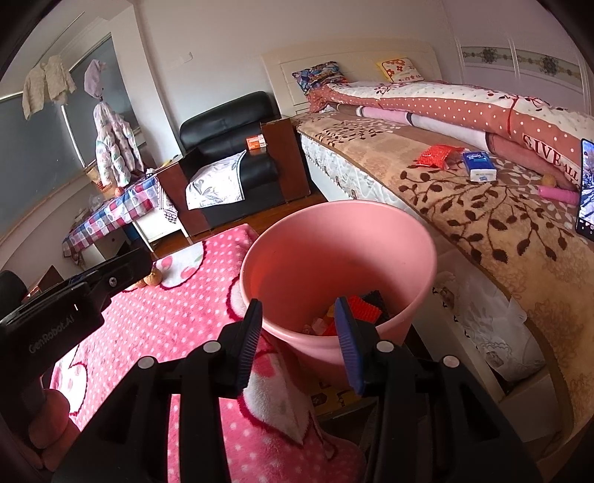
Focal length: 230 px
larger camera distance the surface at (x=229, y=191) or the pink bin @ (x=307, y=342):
The surface at (x=229, y=191)
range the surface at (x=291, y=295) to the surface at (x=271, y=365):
14.7 cm
